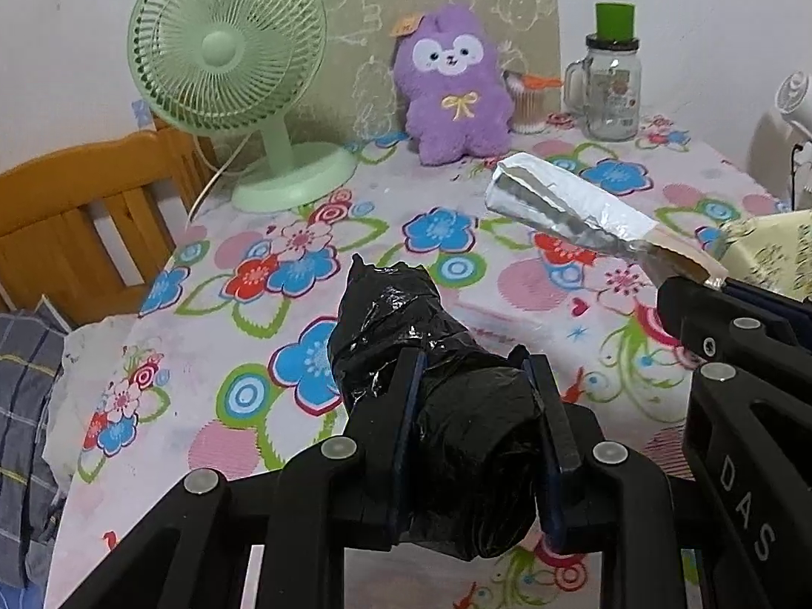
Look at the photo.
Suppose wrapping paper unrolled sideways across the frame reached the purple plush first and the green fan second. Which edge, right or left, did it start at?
right

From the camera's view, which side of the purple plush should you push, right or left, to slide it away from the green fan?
left

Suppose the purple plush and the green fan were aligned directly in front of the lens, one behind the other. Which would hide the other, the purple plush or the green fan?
the green fan

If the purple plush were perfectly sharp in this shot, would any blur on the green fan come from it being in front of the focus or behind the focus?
in front of the focus

